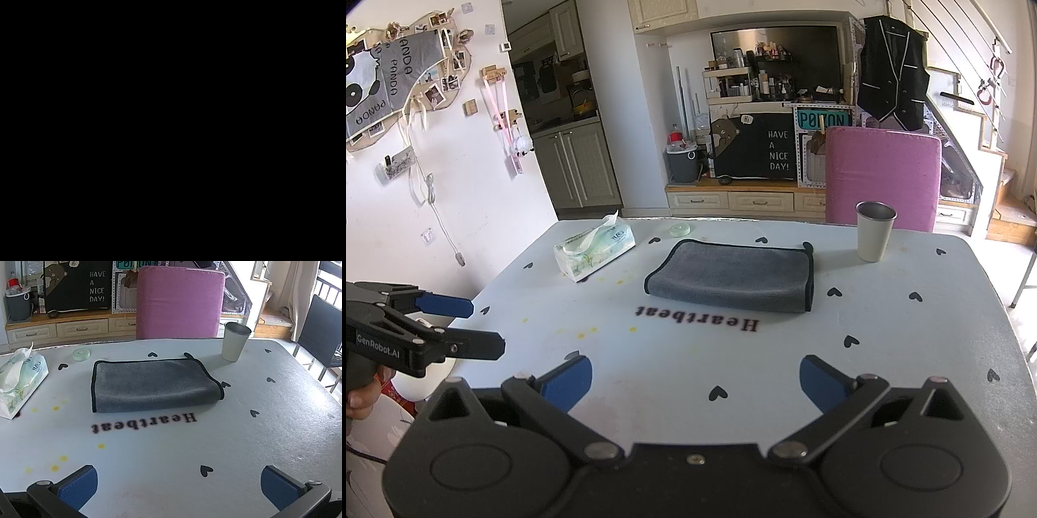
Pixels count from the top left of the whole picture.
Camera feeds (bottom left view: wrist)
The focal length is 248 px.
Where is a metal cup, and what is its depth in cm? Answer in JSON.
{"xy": [234, 341], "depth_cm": 68.3}
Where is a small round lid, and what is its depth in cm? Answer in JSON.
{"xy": [81, 355], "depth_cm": 63.4}
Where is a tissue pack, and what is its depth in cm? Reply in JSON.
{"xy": [13, 386], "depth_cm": 43.7}
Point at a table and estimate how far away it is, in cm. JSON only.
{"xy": [147, 460], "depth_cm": 44.1}
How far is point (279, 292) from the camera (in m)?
2.852
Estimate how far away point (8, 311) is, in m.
1.764
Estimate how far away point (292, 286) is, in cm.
267.0
